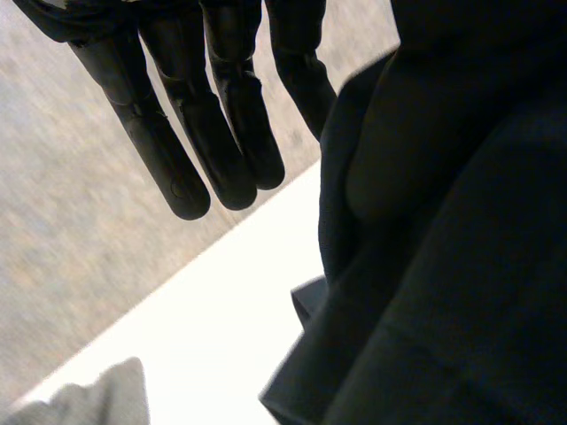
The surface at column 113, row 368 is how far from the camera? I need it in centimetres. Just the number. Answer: 44
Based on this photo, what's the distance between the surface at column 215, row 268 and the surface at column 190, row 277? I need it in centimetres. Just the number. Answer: 6
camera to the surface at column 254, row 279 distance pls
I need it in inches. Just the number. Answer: 18
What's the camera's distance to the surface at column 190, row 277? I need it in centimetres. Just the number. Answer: 60
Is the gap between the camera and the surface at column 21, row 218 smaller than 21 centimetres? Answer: No.
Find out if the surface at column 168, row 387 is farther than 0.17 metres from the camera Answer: Yes.
